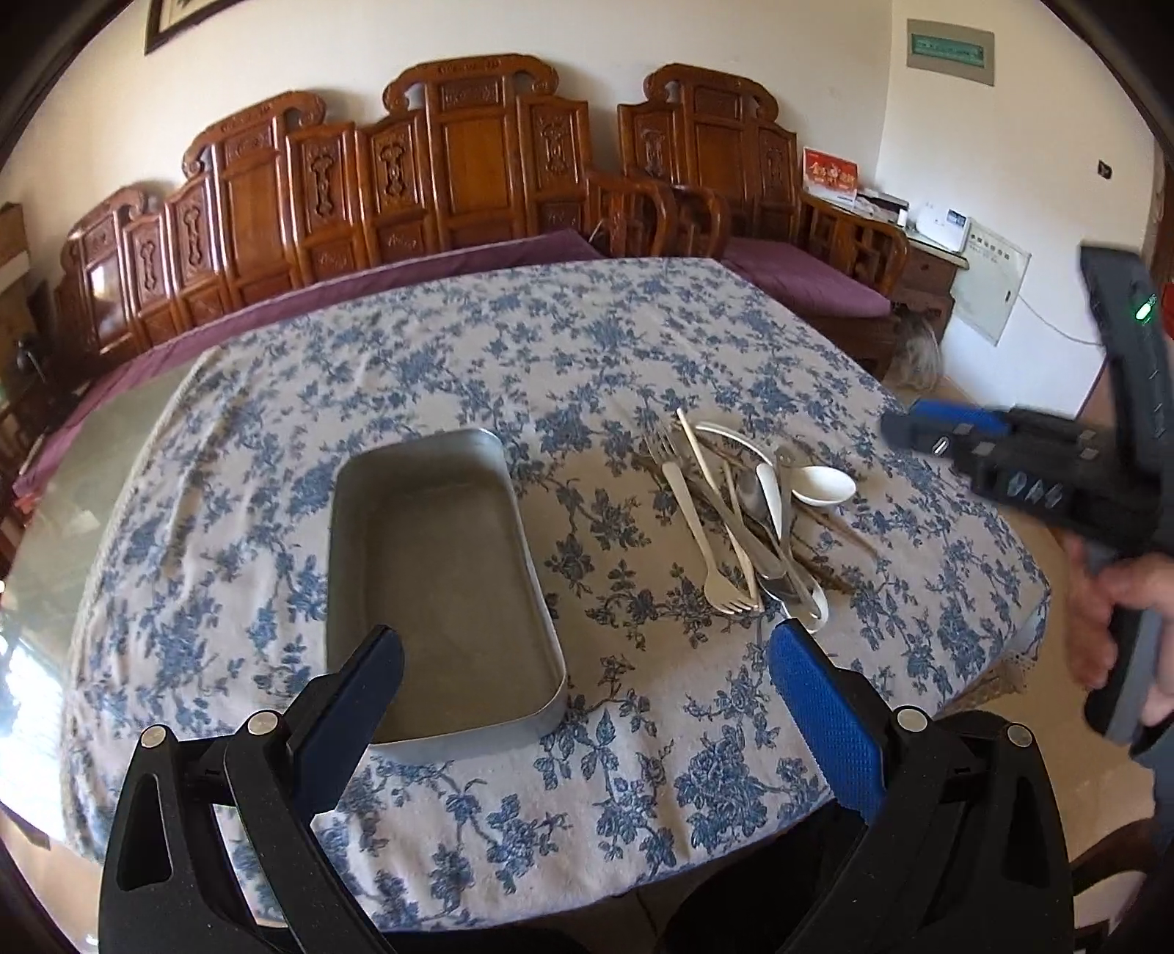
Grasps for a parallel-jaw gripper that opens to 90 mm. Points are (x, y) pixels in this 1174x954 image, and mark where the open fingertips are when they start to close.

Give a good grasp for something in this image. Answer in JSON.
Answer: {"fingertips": [[649, 517], [714, 490]]}

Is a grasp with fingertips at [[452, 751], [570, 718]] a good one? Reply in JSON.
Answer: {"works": false, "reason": "finger_hits_object"}

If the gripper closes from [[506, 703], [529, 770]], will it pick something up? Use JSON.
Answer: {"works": true}

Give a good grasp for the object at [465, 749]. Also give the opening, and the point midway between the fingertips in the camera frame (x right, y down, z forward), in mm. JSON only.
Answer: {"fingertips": [[526, 702], [576, 730]], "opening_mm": 29, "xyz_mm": [-18, 110, 210]}

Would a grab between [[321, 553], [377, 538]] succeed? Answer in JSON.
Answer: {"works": true}

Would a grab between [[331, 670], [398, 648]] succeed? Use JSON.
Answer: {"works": false, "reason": "off_balance"}

